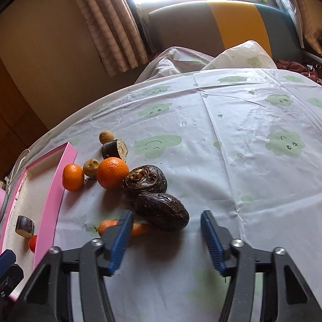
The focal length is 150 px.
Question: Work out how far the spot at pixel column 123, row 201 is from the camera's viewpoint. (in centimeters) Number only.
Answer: 16.4

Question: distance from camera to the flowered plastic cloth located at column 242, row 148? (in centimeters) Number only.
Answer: 15.9

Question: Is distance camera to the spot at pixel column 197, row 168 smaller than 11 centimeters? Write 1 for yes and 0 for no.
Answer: 0

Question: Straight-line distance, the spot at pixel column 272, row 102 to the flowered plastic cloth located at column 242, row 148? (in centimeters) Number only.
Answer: 14.0

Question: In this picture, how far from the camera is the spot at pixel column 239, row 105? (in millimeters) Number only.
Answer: 214

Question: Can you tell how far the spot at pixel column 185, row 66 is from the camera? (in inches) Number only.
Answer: 23.6

